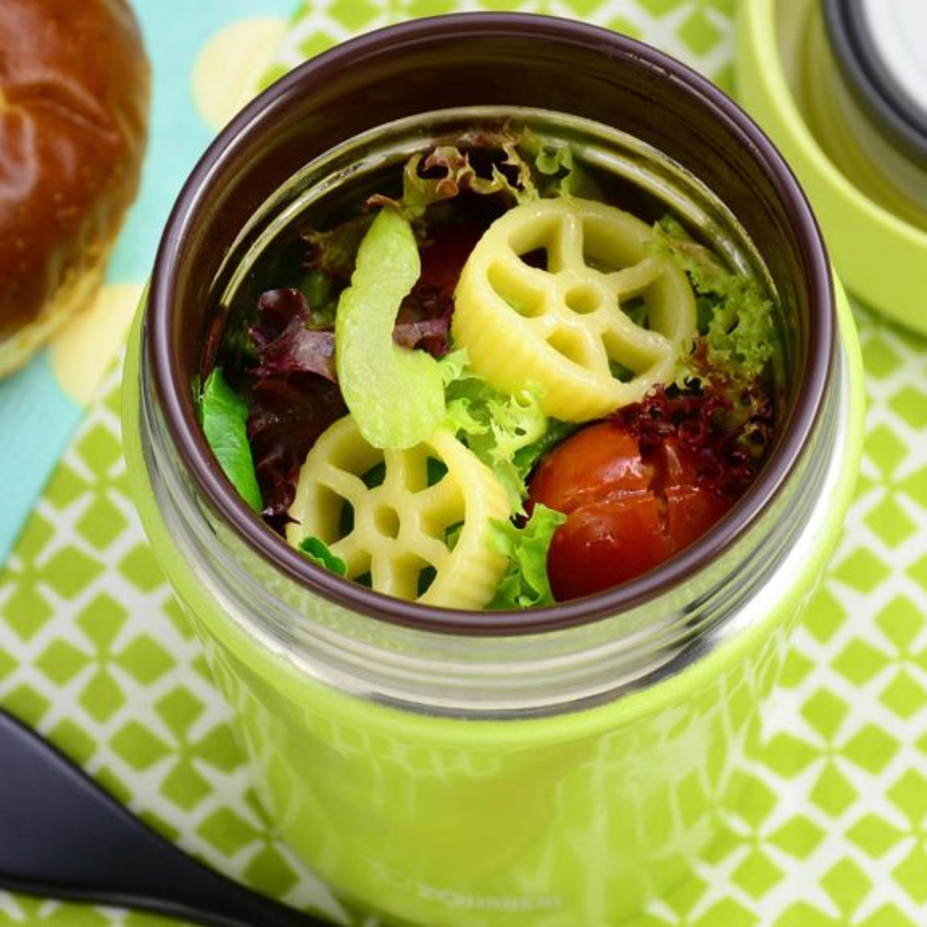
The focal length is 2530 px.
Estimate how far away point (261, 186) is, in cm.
28.2
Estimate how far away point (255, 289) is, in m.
0.294
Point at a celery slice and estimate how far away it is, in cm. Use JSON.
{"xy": [371, 349], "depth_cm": 27.7}
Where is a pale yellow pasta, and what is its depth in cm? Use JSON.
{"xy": [571, 305], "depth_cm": 29.1}
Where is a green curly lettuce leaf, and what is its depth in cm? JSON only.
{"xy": [721, 313], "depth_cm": 28.7}
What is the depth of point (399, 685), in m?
0.267
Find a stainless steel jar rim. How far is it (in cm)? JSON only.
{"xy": [411, 42], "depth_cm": 27.5}
